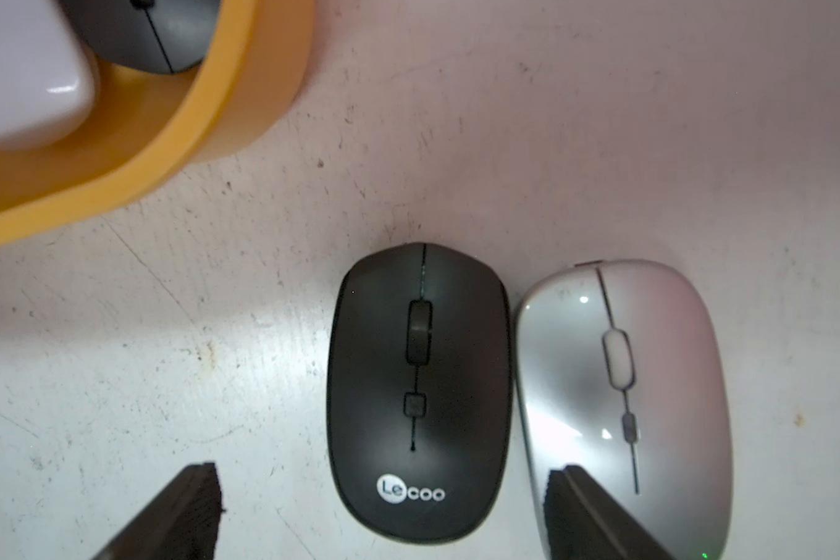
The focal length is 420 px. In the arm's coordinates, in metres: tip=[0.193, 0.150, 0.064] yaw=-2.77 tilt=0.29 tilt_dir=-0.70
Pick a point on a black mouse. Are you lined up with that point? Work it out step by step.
Black mouse: at (418, 384)
Going straight down, the gripper lands at: (409, 411)
Error right in the picture ≈ 0.003 m
Error up in the picture ≈ 0.007 m
Picture right, in the arm's axes = (cos(yaw), sin(yaw)) = (cos(-2.77), sin(-2.77)) = (-0.932, -0.363)
Picture up, in the arm's axes = (-sin(yaw), cos(yaw)) = (0.363, -0.932)
Move = error right × picture right + error up × picture up = 0.003 × (-0.932, -0.363) + 0.007 × (0.363, -0.932) = (0.000, -0.008) m
Goal = tip + move = (0.193, 0.150) + (0.000, -0.008) = (0.193, 0.142) m
Length of the move = √(0.000² + (-0.008)²) = 0.008 m
Lined up (within 0.02 m)? 0.008 < 0.02, so yes
